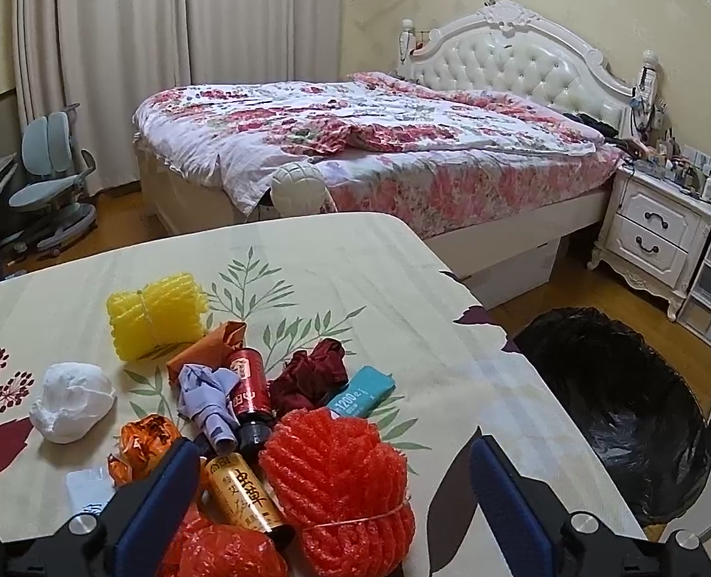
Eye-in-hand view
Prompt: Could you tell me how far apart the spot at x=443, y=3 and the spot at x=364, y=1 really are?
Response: 0.80 m.

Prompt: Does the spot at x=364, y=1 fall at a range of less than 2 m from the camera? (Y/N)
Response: N.

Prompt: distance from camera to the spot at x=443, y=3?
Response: 2.32 m.

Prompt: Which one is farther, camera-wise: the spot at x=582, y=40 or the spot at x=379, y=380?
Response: The spot at x=582, y=40.

